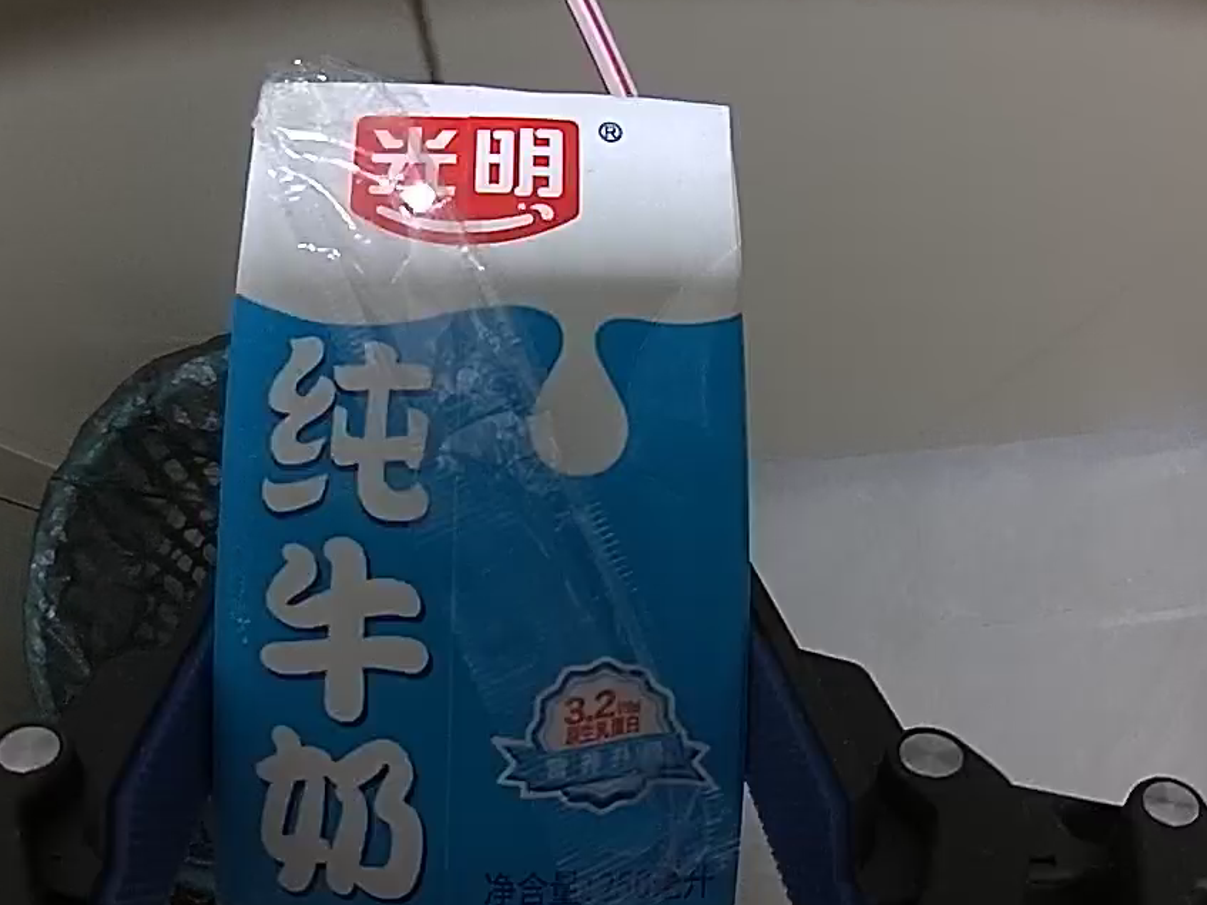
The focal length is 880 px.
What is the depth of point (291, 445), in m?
0.099
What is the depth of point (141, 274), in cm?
31.0
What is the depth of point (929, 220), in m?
0.262
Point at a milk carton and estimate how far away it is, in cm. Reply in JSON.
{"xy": [479, 580], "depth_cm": 9.6}
